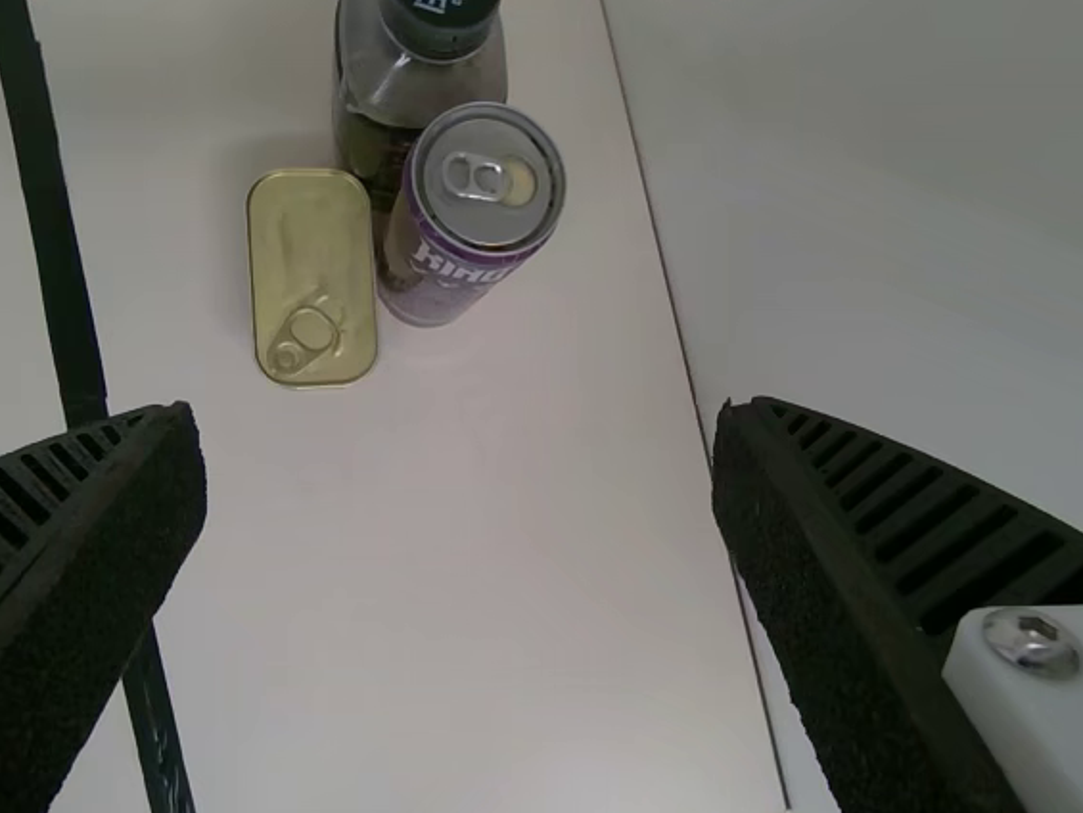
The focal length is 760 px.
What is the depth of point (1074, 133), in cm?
21.7
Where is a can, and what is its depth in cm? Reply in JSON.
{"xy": [483, 183], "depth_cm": 25.8}
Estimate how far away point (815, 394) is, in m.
0.344
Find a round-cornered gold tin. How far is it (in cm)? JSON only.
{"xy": [309, 215], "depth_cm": 34.4}
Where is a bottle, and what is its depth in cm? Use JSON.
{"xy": [416, 29], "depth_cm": 24.7}
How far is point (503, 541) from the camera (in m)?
0.399
